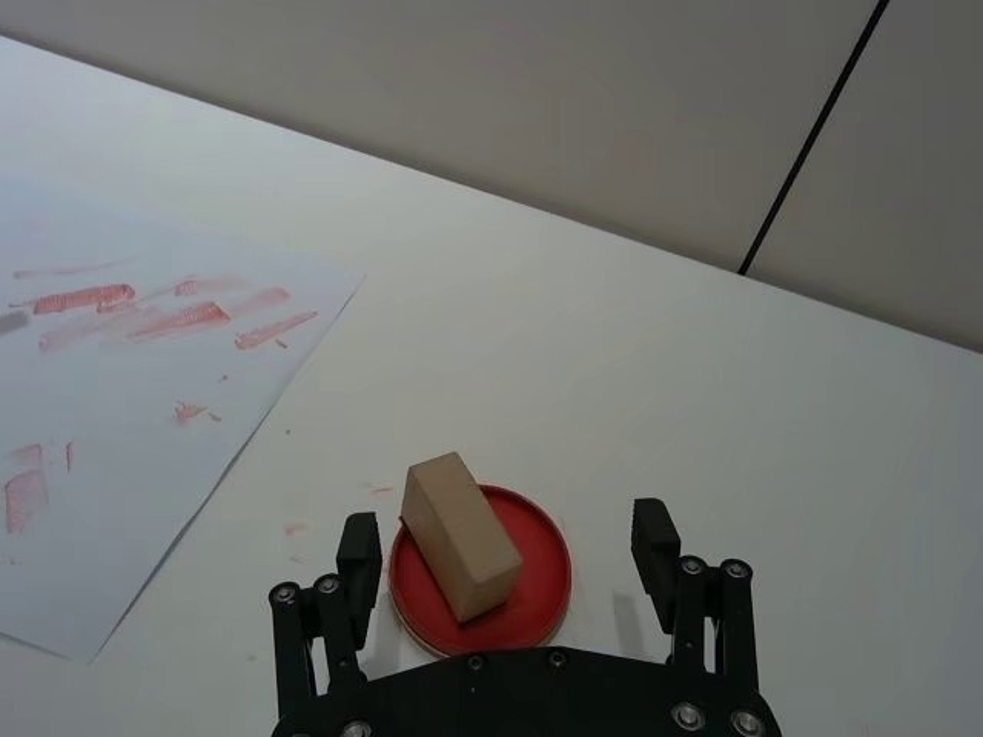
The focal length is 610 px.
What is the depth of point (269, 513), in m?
0.231
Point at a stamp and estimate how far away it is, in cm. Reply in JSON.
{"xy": [458, 535], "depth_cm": 19.6}
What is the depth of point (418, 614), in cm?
20.8
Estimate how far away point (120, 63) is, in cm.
45.1
